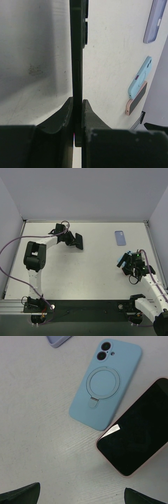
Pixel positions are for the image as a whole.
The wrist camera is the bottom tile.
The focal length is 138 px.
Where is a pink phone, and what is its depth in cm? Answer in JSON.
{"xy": [147, 427], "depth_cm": 18.5}
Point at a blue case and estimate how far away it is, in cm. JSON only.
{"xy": [105, 385], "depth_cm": 20.4}
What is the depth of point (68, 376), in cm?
23.6
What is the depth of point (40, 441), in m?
0.265
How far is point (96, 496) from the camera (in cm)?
23.0
